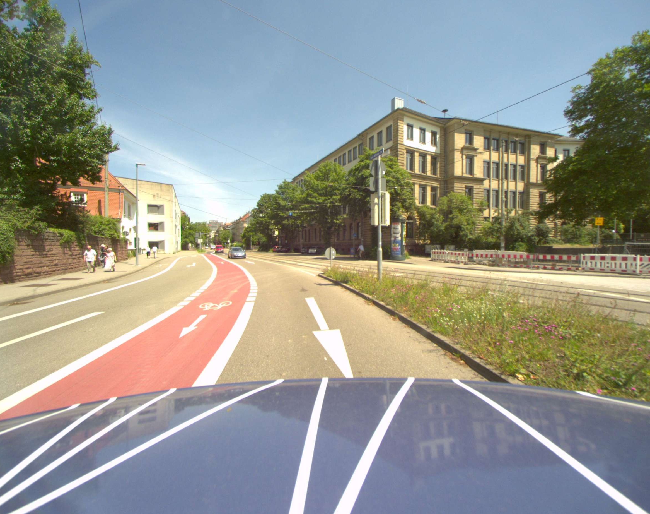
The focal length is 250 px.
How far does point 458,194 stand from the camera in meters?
29.2

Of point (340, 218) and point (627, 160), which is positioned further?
point (340, 218)

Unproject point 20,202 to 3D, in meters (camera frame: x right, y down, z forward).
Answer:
(-16.31, -2.92, 13.59)

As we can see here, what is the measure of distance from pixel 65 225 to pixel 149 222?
1453 inches

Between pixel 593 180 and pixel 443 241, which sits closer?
pixel 593 180

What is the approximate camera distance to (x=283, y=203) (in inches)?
1996

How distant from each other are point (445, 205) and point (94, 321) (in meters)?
32.3

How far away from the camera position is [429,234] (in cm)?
3266

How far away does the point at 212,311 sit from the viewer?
22.5ft

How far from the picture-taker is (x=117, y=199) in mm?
28024

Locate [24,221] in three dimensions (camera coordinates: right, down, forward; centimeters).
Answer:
(-1374, -159, 1161)

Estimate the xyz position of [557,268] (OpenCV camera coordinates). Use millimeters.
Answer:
(16711, 837, 18204)

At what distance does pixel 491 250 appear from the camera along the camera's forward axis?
26168 mm

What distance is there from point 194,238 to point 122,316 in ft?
268

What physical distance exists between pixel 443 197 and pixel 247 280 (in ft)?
93.1

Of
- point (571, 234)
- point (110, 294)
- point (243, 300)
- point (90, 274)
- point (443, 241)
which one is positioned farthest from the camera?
point (571, 234)

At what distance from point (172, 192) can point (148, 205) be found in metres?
5.09

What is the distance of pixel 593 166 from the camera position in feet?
73.2

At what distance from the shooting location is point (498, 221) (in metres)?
25.7

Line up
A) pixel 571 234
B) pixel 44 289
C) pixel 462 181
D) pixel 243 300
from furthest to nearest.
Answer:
pixel 571 234, pixel 462 181, pixel 44 289, pixel 243 300

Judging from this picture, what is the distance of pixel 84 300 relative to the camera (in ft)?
28.9

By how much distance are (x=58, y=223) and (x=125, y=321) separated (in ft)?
62.6
